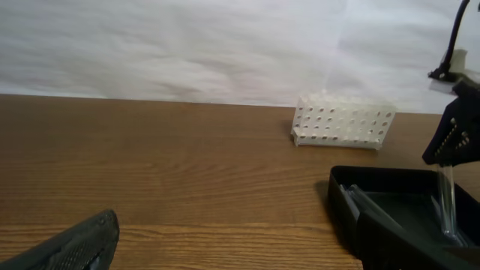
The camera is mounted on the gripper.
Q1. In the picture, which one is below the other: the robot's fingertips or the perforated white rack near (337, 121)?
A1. The robot's fingertips.

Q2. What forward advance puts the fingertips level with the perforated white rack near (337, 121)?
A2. 373 millimeters.

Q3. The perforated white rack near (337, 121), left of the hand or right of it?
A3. Right.

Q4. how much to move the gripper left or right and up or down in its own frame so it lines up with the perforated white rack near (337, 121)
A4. Right: 175 millimeters, down: 111 millimeters.

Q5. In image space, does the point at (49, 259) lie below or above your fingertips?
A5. Below.

